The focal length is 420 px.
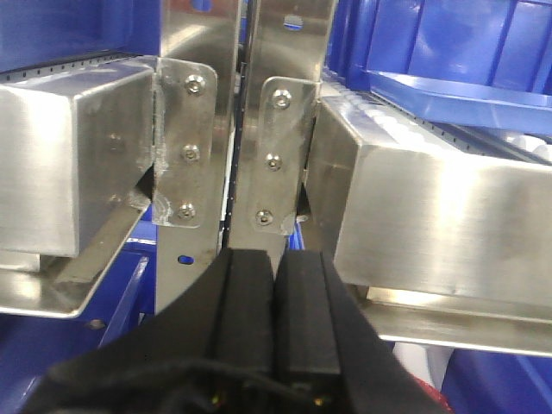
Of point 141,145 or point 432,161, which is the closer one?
point 432,161

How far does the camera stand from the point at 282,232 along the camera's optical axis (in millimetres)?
345

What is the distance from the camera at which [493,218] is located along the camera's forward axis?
18.6cm

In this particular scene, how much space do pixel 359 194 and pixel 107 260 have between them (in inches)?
6.87

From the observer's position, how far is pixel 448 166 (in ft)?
0.595

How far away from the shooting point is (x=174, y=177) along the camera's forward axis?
0.307 m

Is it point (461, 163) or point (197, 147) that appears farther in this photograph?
point (197, 147)

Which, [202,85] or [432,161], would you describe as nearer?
[432,161]

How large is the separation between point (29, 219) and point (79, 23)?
439mm

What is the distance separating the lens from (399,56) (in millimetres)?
666

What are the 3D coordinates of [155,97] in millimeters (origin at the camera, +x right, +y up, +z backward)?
(-77, 63, -298)

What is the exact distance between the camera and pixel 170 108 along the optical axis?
0.294 m

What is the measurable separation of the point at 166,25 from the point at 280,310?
235 millimetres

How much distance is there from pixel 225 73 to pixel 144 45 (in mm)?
451

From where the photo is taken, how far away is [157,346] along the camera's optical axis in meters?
0.069

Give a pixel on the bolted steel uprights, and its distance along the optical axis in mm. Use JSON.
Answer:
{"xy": [268, 129], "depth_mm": 297}

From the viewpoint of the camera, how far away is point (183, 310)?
8.0 centimetres

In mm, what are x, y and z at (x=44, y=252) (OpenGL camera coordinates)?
(-91, -27, -178)
